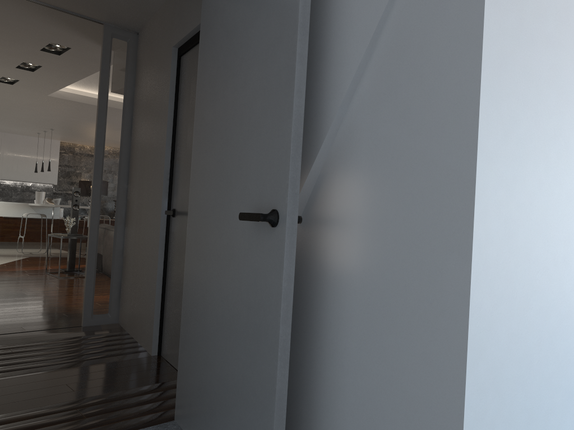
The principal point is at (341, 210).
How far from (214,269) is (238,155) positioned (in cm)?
48

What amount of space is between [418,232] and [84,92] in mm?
7454

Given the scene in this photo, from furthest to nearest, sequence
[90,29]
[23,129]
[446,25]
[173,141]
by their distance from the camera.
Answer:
[23,129], [90,29], [173,141], [446,25]

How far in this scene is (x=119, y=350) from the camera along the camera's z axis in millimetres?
3375

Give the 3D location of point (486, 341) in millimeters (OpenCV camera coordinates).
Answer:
(355, 320, 1203)

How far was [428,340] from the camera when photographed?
4.14ft

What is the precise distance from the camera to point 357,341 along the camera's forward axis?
1.50m

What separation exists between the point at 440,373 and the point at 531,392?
0.29 meters

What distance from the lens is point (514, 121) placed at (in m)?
1.26

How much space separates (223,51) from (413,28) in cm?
99

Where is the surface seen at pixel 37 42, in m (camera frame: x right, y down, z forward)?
(-2.86, -1.59, 4.65)

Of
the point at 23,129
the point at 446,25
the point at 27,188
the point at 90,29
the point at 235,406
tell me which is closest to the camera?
the point at 446,25

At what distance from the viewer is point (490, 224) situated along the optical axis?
1206 mm

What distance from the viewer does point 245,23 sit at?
190cm

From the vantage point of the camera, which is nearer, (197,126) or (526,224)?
(526,224)

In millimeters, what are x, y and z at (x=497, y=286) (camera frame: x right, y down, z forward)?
(388, 190, 1226)

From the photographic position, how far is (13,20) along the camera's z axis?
163 inches

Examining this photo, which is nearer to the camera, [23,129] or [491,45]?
[491,45]

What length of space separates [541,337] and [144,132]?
339 centimetres

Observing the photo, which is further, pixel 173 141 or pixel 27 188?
pixel 27 188

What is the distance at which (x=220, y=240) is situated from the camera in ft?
6.47

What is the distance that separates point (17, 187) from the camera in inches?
439

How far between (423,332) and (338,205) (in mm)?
532
